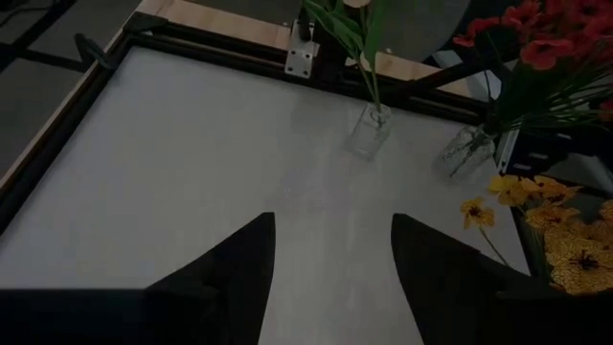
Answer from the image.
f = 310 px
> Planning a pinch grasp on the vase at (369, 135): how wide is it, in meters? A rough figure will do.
Probably around 0.05 m.
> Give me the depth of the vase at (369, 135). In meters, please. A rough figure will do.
Roughly 0.50 m from the viewpoint.
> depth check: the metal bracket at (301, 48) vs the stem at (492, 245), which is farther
The metal bracket sits farther back.
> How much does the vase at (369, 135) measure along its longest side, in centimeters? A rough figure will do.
I'd say 10 cm.
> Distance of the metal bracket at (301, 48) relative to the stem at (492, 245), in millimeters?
Just about 515 mm.
